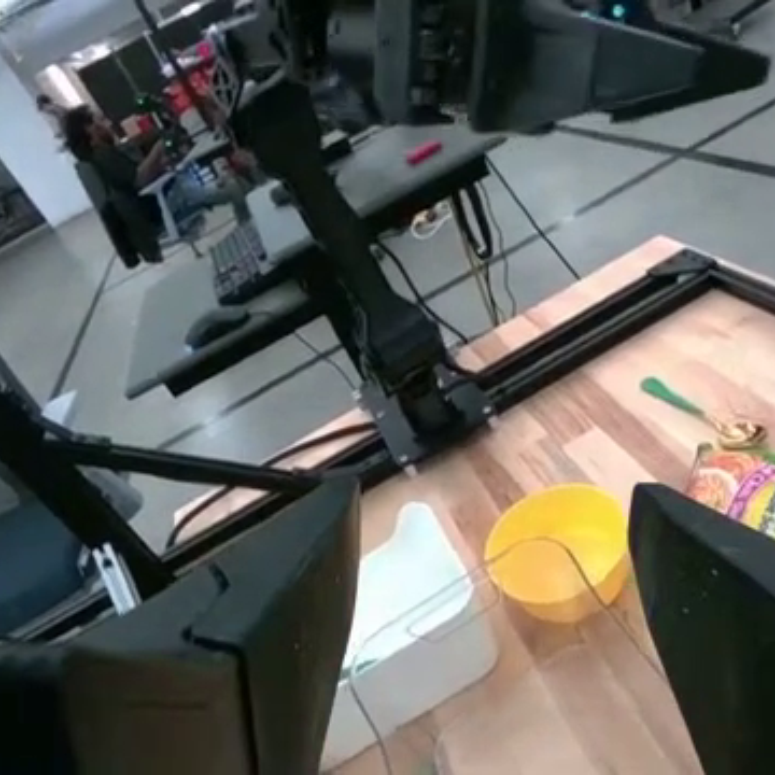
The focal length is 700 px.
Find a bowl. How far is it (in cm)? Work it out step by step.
Pixel: (541, 578)
Opposite edges: (556, 487), (556, 621)
Apparent span = 621 - 487 = 134 px
Actual span: about 11.4 cm
Depth = focal length * actual span / apparent span = 700 * 11.4 / 134 = 59.6 cm
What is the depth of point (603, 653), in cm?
51.6
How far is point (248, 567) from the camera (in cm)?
7.4
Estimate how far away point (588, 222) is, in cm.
318.8
